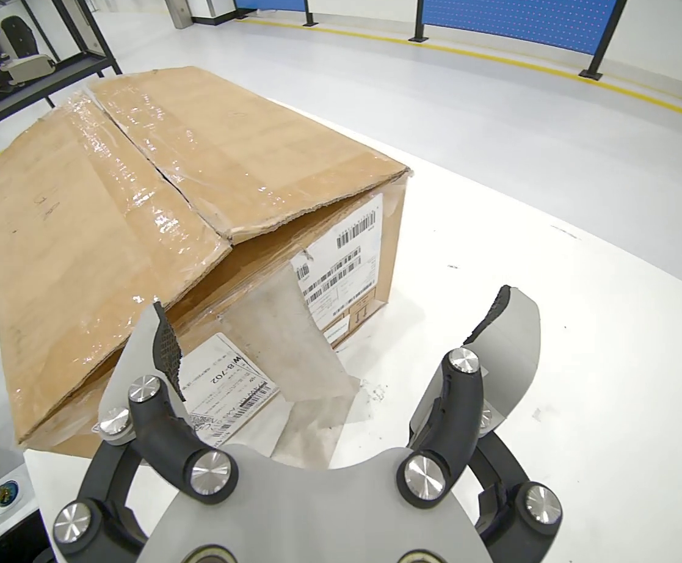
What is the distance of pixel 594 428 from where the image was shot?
0.762 ft

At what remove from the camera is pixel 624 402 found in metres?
0.24

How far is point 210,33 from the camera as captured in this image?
131.57 inches

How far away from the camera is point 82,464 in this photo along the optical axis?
0.25 metres

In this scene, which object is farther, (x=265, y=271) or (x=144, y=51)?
(x=144, y=51)

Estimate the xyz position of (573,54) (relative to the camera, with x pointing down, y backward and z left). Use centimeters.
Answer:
(-162.9, -196.6, -167.2)

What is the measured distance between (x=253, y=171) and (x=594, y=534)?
347 mm

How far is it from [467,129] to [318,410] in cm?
188.5

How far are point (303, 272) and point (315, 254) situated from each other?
14 millimetres

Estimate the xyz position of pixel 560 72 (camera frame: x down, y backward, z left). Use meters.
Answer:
(-1.512, -2.017, -1.592)

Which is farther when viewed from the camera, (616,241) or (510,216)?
(616,241)

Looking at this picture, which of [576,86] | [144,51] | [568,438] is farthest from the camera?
[144,51]

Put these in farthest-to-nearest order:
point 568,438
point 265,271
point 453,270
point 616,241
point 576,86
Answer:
point 576,86, point 616,241, point 453,270, point 568,438, point 265,271

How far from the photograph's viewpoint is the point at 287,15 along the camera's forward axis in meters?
3.45

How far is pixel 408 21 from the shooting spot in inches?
99.28

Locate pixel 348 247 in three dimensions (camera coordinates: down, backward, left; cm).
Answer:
(-2.2, -20.2, -0.2)

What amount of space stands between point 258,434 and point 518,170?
1.68 m

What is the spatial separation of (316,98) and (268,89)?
46.0 centimetres

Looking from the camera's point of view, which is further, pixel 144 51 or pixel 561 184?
pixel 144 51

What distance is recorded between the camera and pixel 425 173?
1.374 feet

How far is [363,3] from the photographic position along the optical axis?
265.2 centimetres

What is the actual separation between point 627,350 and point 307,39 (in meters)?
3.62

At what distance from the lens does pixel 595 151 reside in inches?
59.39
